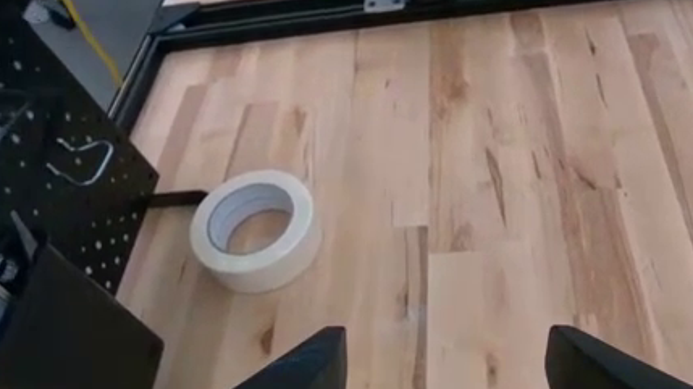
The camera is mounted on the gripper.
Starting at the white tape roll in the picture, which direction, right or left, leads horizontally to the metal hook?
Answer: left
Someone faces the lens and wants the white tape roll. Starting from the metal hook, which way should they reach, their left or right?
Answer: left
